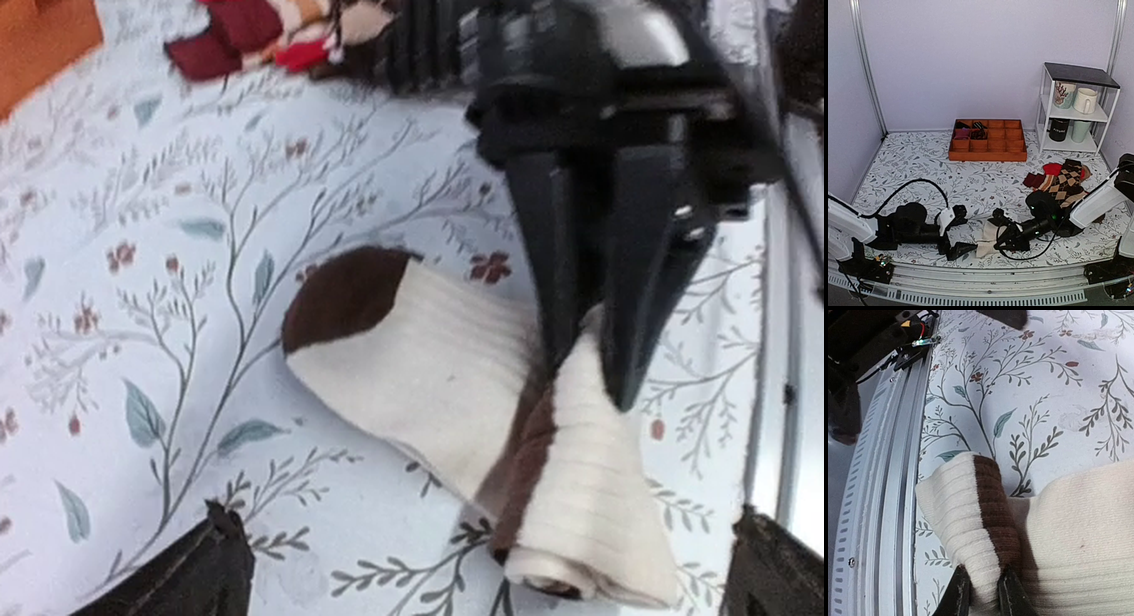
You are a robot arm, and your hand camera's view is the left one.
Does reaching the short roll at (599, 515) mean moving the hand left or right?
=> right
Tell me whether the jaws would still fall short of the short roll at (599, 515) once pushed 8 cm along their axis.
=> no
